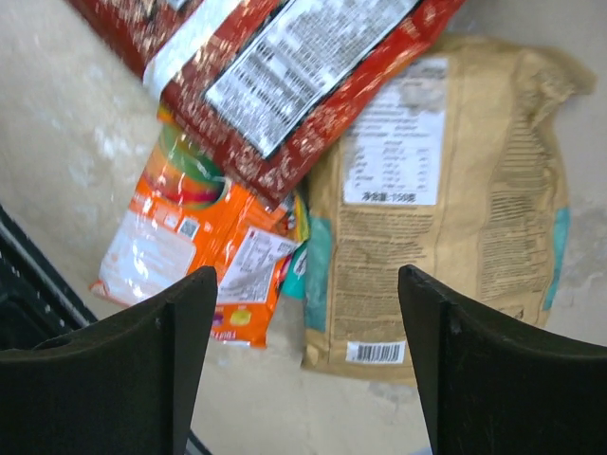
Please compute the straight-line distance between the point at (209, 307) and the point at (208, 73). In cm, please.
approx 14.6 centimetres
Between the point at (294, 114) and the point at (269, 352), which is at greater depth?
The point at (269, 352), it's more distant.
Tell me the distance between the camera and the point at (583, 52). In cm, please.
It's 27.3 centimetres away.
Now find how far the point at (583, 52) is from the point at (248, 238). In cm, please.
Somewhere around 28.1 centimetres.
what depth is the point at (208, 73) at
In cm, please.
I'd say 21.6 centimetres.
Could you estimate how far the point at (323, 310) is from the camera (cm)?
It's roughly 26.8 centimetres from the lens.
Range to the point at (209, 307) (cm)?
The point at (209, 307) sits about 13.8 centimetres away.
Depth to the point at (248, 238), please. In cm, please.
I'd say 24.1 centimetres.
